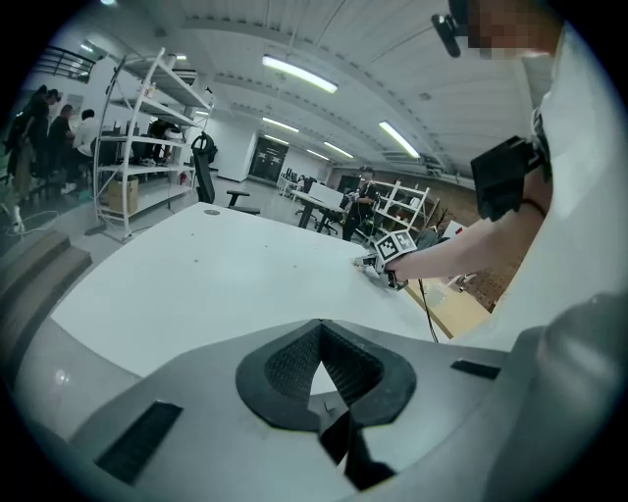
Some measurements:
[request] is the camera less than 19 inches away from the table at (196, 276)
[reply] yes
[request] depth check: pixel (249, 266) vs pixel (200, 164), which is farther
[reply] That would be pixel (200, 164).
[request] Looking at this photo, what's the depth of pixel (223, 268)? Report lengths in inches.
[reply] I'd estimate 10.4 inches.
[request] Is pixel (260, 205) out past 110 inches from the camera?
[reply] yes
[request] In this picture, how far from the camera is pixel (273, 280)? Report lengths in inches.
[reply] It's about 11.6 inches away.
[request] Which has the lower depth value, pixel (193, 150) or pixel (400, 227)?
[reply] Should be pixel (193, 150).
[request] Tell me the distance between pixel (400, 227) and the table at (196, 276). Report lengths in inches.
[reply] Around 172.9 inches.
